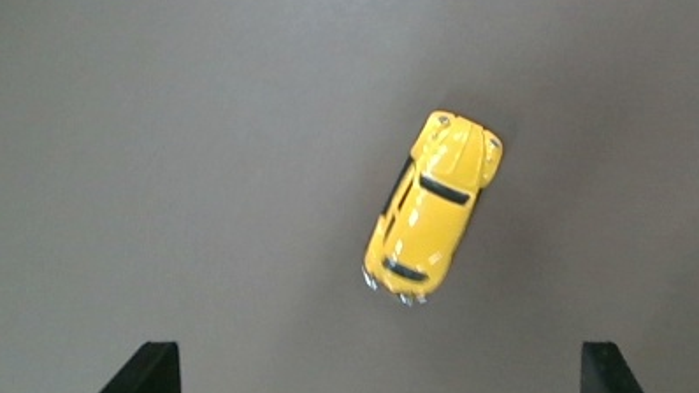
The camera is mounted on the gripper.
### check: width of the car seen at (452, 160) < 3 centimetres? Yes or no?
No.

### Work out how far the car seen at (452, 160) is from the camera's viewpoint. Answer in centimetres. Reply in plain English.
The camera sees the car seen at (452, 160) at a depth of 36.7 centimetres.

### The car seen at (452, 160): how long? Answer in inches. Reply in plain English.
Tip to tip, the car seen at (452, 160) measures about 4.2 inches.

